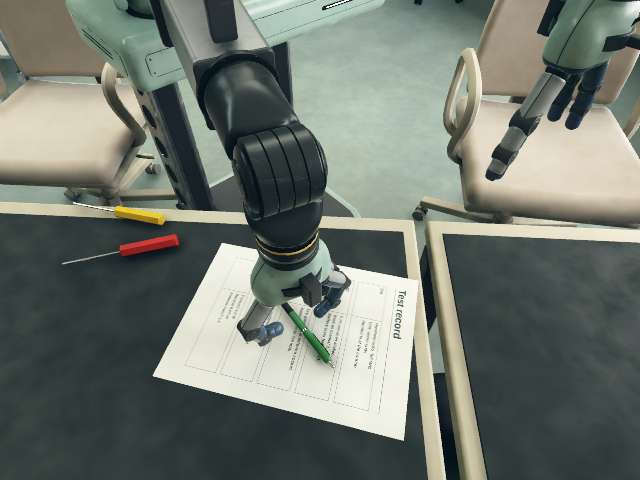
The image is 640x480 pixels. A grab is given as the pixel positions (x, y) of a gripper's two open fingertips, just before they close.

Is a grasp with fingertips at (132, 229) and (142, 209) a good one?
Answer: Yes

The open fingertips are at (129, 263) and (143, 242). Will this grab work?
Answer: Yes

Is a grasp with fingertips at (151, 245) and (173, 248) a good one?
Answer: No

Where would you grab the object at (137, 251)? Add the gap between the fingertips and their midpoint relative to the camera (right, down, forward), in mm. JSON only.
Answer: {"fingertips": [[127, 240], [128, 268]], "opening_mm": 55, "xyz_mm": [-285, 21, 565]}

